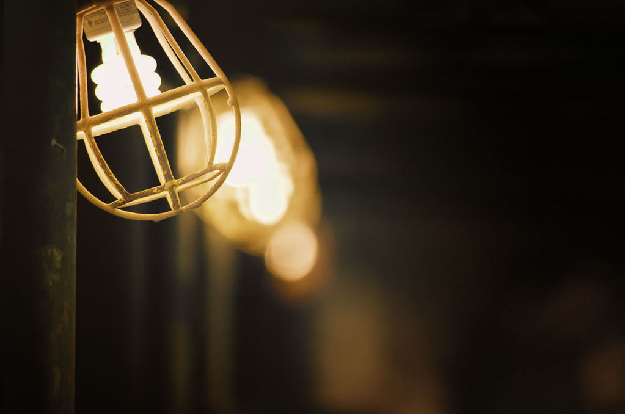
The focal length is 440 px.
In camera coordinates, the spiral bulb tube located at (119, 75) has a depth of 35 centimeters.
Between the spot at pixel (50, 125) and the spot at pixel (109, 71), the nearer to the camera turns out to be the spot at pixel (50, 125).
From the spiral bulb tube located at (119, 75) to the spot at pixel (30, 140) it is 9 centimeters.
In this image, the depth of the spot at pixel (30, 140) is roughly 29 centimeters.
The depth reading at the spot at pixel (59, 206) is 29 centimeters.
